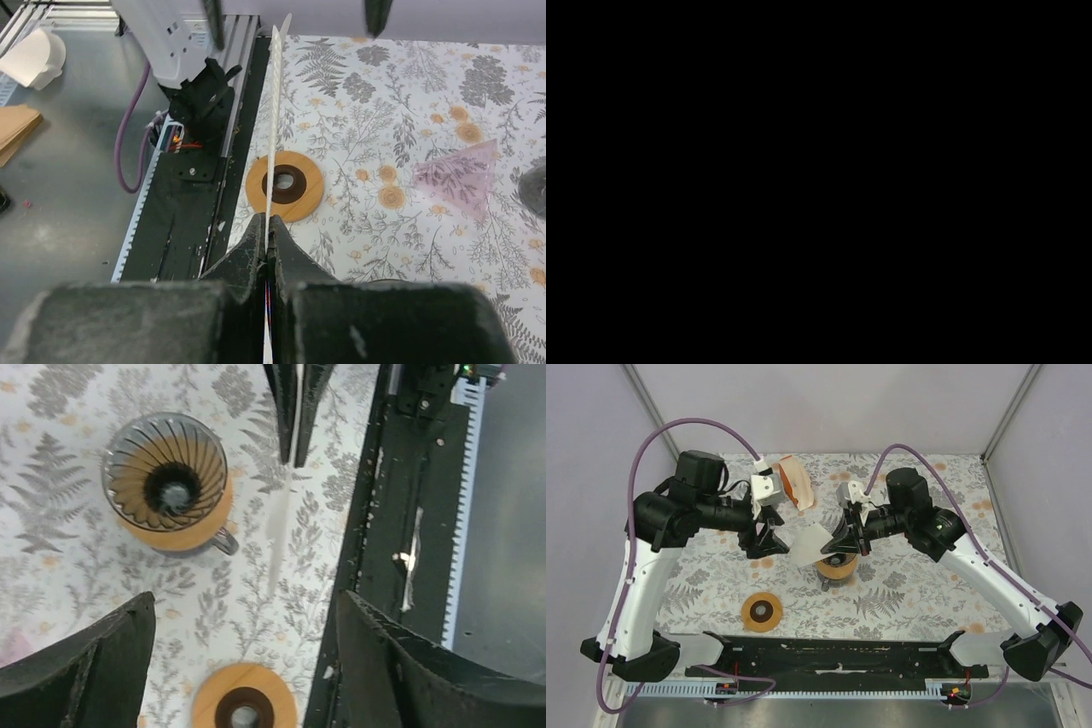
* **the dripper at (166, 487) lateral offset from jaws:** 83 mm to the left
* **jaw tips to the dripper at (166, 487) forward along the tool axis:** 254 mm
